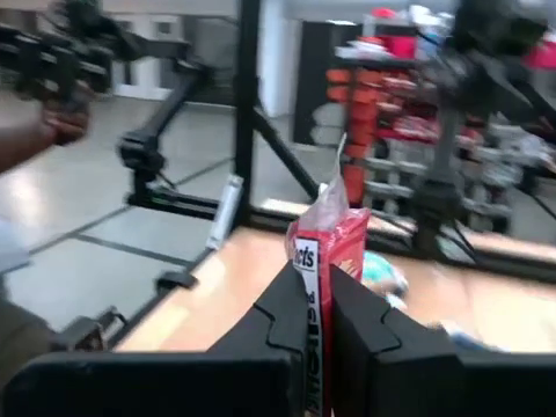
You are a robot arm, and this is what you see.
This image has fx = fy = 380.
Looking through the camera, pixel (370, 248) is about 28 inches away.
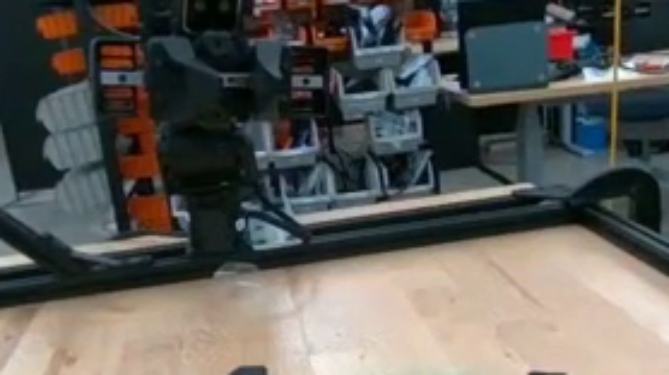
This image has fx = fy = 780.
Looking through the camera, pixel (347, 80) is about 94 inches away.
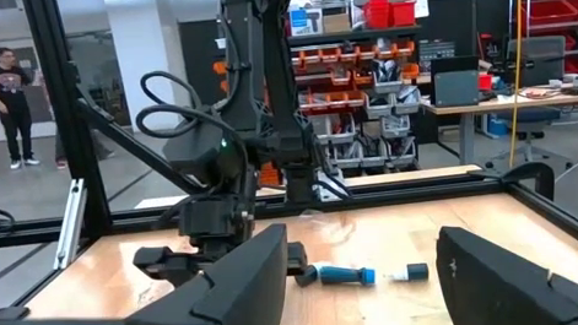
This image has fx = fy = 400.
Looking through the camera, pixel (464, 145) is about 99 inches away.
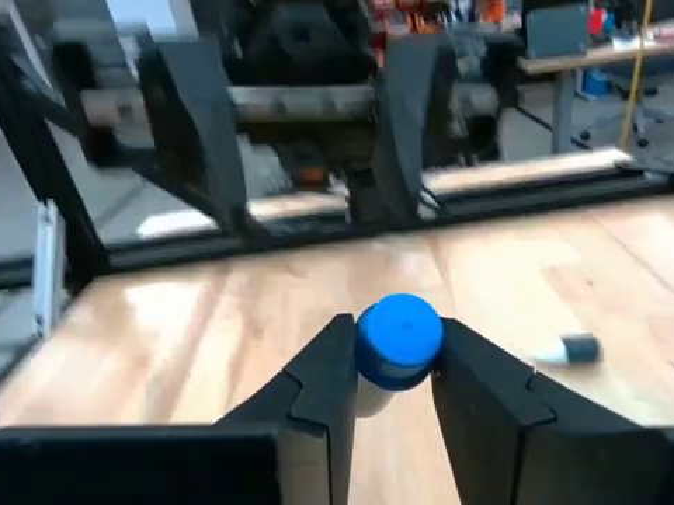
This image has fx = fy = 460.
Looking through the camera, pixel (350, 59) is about 7 inches away.
